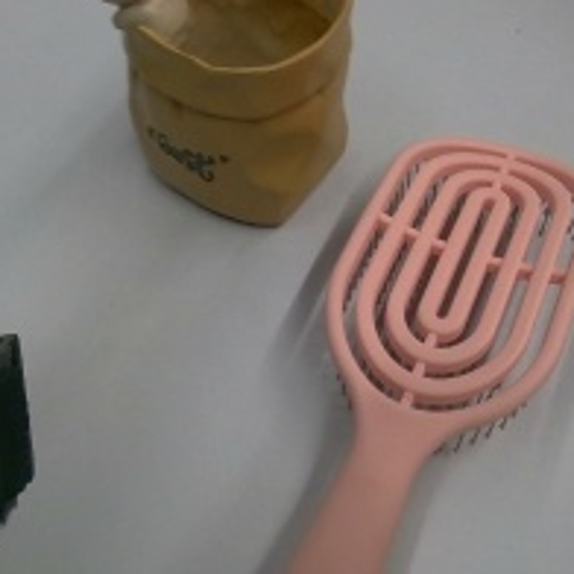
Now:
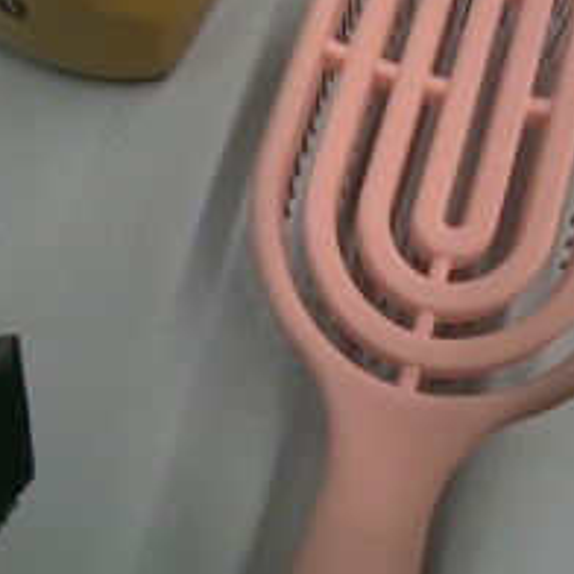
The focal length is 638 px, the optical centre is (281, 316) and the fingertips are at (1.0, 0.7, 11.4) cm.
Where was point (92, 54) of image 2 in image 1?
[241, 206]
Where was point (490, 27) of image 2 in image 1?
[472, 218]
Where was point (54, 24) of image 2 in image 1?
[224, 187]
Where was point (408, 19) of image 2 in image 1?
[427, 209]
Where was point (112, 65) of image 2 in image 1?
[251, 215]
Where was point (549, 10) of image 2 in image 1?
[507, 213]
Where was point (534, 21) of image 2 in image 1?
[497, 217]
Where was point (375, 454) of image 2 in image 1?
[381, 439]
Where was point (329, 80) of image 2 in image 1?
[379, 237]
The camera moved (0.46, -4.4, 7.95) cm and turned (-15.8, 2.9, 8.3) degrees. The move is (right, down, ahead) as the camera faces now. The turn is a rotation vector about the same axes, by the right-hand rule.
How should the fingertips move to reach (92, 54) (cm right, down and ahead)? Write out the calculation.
Match in image 1: (241, 206)
Lens distortion: small
Corrected for the turn = (241, 206) rotated by (15.8, -2.9, -8.3) degrees = (173, 20)
Disparity in x = 173 - 92 = 81 px
Pixels from centre = 173 - 281 = -108 px
Depth = (focal length * move right - pixels from centre * move ahead) / disparity = (638 * 0.46 - (-108) * 7.95) / 81 = (293.48 - (-858.6)) / 81 = 1152.08 / 81 = 14.2 cm
Right of the camera = (x - centre x) * depth / focal length = (92 - 281) * 14.2 / 638 = -4.2 cm
Down from the camera = (y - centre y) * depth / focal length = (54 - 316) * 14.2 / 638 = -5.8 cm
Offset = (right, down, depth) - fingertips = (-4.2, -5.8, 14.2) - (1.0, 0.7, 11.4) = (-5.2, -6.5, 2.8) cm
Between the fingers? no
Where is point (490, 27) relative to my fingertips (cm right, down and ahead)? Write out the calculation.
Match in image 1: (472, 218)
Lens distortion: small
Corrected for the turn = (472, 218) rotated by (15.8, -2.9, -8.3) degrees = (422, 1)
Disparity in x = 422 - 490 = -68 px
Pixels from centre = 422 - 281 = 141 px
Depth = (focal length * move right - pixels from centre * move ahead) / disparity = (638 * 0.46 - 141 * 7.95) / (-68) = (293.48 - 1120.95) / (-68) = -827.47 / (-68) = 12.2 cm
Right of the camera = (x - centre x) * depth / focal length = (490 - 281) * 12.2 / 638 = 4.0 cm
Down from the camera = (y - centre y) * depth / focal length = (27 - 316) * 12.2 / 638 = -5.5 cm
Offset = (right, down, depth) - fingertips = (4.0, -5.5, 12.2) - (1.0, 0.7, 11.4) = (3.0, -6.2, 0.8) cm
Between the fingers? no
